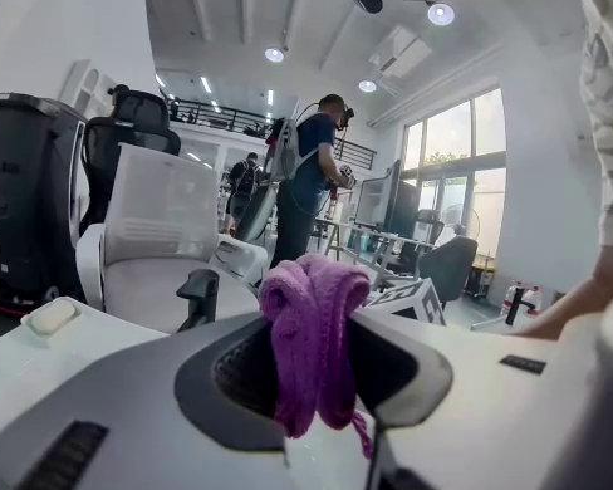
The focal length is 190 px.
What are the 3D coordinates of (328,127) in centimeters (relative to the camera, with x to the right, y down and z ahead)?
(13.5, -70.4, 100.6)

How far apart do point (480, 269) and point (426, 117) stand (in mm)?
4236

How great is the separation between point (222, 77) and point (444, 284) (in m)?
7.392

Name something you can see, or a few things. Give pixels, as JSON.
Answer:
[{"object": "soft purple cloth", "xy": [312, 319]}]

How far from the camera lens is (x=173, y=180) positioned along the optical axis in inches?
26.89

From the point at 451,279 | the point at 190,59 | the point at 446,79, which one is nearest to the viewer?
the point at 451,279

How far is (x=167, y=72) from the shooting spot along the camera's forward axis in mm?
3873

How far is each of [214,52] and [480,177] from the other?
312.08 inches

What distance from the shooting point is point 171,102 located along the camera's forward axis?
4.068 meters

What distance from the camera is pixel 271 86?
4768 mm

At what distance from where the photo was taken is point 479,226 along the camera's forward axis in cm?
295.2

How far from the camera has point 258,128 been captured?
5.237m

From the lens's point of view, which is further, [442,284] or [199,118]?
[199,118]

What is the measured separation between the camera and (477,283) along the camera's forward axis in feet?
9.616

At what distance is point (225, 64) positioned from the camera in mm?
4103

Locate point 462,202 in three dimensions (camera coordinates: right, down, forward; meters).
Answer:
(3.341, -0.795, 3.316)

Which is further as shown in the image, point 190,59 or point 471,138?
point 190,59

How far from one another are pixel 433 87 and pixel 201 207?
5534mm
